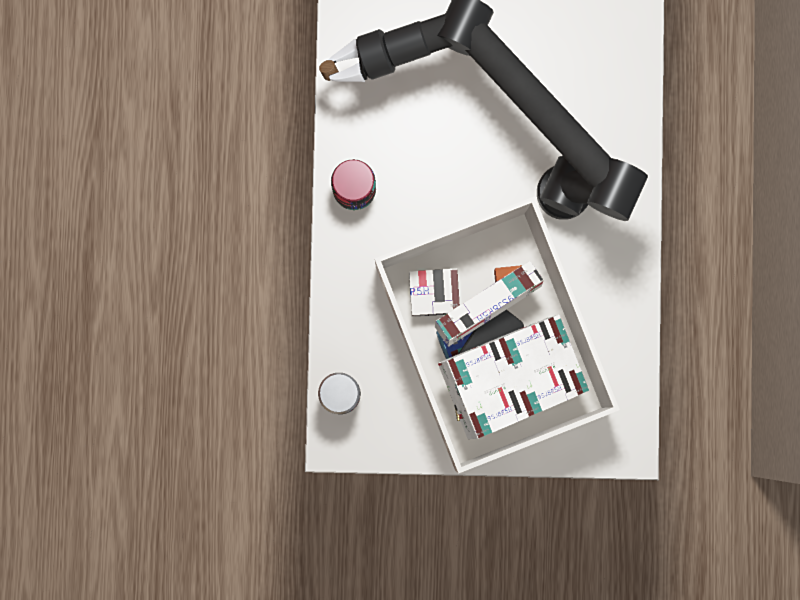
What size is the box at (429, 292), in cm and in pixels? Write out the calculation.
True size ≈ 8.7 cm
Edge pixels: (410, 294), (458, 291)
Size in pixels = sqrt((458 - 410)^2 + (294 - 291)^2) = 48 px
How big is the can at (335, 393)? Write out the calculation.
True size ≈ 7.4 cm
Edge pixels: (318, 393), (360, 393)
Size in pixels = 360 - 318 = 42 px
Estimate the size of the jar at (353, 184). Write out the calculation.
True size ≈ 9.1 cm
Edge pixels: (353, 159), (353, 209)
Size in pixels = 209 - 159 = 50 px
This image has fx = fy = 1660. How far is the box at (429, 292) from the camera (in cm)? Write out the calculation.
Depth = focal length * true size / size in pixels = 1660 * 8.7 / 48 = 300.9 cm
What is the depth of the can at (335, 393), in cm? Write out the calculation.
Depth = focal length * true size / size in pixels = 1660 * 7.4 / 42 = 292.5 cm
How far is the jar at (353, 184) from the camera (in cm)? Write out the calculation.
Depth = focal length * true size / size in pixels = 1660 * 9.1 / 50 = 302.1 cm
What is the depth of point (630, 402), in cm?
304.7
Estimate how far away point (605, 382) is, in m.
2.880
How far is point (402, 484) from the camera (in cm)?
375.8
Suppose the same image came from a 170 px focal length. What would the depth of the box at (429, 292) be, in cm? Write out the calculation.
Depth = focal length * true size / size in pixels = 170 * 8.7 / 48 = 30.8 cm
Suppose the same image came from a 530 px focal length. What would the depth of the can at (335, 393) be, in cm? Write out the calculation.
Depth = focal length * true size / size in pixels = 530 * 7.4 / 42 = 93.4 cm
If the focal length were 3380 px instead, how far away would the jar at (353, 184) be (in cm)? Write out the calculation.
Depth = focal length * true size / size in pixels = 3380 * 9.1 / 50 = 615.2 cm
